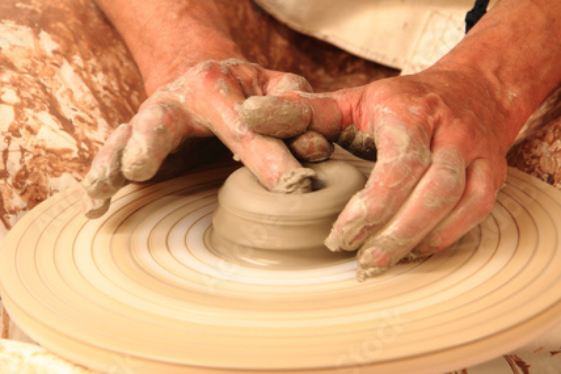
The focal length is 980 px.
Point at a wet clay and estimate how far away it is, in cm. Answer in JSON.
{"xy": [282, 218], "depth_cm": 59.7}
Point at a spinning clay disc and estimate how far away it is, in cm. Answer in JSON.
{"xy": [282, 312], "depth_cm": 55.0}
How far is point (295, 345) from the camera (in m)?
0.52
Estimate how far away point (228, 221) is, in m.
0.62
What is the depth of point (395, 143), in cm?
57.7
